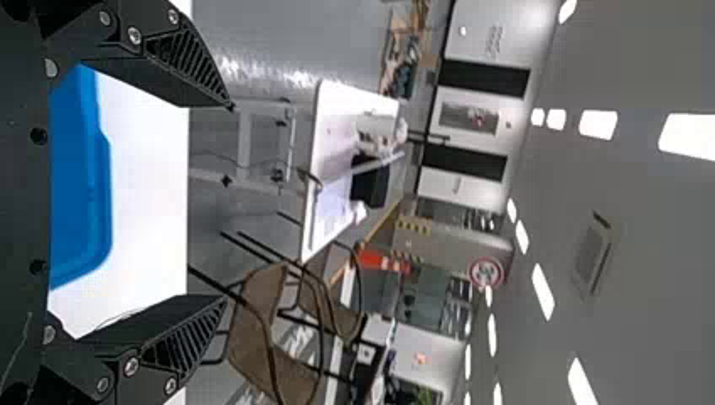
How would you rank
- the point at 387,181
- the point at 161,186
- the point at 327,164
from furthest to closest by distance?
the point at 387,181, the point at 327,164, the point at 161,186

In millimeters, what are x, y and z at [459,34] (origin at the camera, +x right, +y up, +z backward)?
(2446, 4018, -8747)

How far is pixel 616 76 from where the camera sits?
4358mm

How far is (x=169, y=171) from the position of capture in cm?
49.9

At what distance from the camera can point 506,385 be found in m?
5.932

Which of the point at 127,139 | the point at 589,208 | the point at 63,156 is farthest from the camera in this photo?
the point at 589,208

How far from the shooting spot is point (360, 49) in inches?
138.70

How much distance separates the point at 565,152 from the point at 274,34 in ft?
17.030

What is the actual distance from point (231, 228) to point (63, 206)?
1821 millimetres

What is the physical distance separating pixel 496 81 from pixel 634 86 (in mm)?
5440

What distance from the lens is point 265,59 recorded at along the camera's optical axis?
2.058 m

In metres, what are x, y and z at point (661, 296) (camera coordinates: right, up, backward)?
(2.243, -0.702, -2.666)

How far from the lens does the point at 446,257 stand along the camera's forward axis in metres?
8.176

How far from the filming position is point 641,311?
2865 millimetres

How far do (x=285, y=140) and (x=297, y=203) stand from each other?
2.167ft

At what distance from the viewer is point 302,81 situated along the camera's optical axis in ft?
8.336

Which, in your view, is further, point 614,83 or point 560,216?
point 560,216

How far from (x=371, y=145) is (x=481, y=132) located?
871.2 cm

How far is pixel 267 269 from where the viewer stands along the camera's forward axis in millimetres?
1595

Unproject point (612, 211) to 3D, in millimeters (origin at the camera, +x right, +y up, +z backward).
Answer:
(2601, -109, -3690)

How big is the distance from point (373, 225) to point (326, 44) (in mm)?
3953

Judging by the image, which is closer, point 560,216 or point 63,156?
point 63,156

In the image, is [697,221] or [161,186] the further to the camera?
[697,221]
